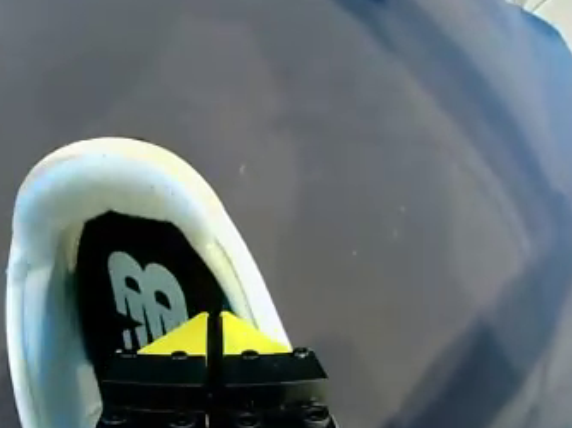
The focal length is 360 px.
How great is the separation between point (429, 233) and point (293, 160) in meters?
0.113

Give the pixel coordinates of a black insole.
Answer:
(129, 293)

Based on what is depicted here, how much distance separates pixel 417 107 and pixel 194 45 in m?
0.181

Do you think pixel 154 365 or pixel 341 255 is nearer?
pixel 154 365

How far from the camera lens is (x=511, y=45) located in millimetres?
389

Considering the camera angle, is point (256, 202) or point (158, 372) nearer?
point (158, 372)

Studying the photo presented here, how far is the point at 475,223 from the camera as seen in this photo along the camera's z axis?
0.269m

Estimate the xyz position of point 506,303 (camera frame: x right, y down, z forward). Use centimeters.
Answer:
(19.3, 8.0, 26.5)

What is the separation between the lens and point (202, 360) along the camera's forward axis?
8.3 centimetres

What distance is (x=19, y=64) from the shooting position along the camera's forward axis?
0.562 feet

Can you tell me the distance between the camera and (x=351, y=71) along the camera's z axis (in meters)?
0.259

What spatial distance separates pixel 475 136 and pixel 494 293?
0.453ft

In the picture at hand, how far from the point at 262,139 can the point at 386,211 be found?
0.311 ft

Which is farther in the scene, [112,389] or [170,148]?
[170,148]

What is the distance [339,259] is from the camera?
217 millimetres

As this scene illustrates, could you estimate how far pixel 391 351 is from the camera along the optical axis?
21.6cm

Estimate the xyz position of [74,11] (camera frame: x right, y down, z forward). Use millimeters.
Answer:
(-144, -142, 193)

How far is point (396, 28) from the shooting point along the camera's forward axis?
0.972 feet
